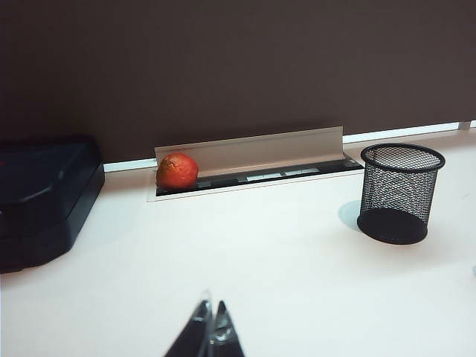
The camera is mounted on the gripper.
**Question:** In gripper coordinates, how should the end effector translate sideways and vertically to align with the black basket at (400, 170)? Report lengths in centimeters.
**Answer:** Move the gripper 17.8 centimeters to the right and 9.3 centimeters down.

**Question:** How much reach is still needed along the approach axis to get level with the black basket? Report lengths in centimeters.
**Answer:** 26.8 centimeters more.

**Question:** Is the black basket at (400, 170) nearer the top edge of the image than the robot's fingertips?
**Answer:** Yes.

